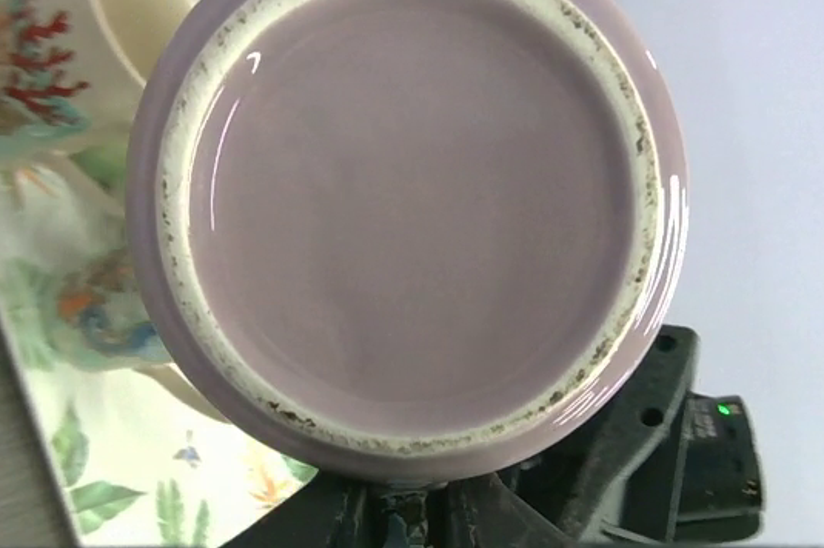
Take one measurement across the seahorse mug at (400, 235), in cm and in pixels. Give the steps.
Actual size: about 7.5 cm
Opposite edges: (128, 235), (683, 235)
Apparent size = 683 - 128 = 555 px
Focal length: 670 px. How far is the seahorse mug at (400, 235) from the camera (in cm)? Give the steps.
Depth = focal length * actual size / apparent size = 670 * 7.5 / 555 = 9.1 cm
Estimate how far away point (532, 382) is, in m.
0.093
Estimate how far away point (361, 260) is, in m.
0.093
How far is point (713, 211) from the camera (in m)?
0.715
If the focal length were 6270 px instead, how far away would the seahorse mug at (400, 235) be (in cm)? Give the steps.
Depth = focal length * actual size / apparent size = 6270 * 7.5 / 555 = 84.7 cm
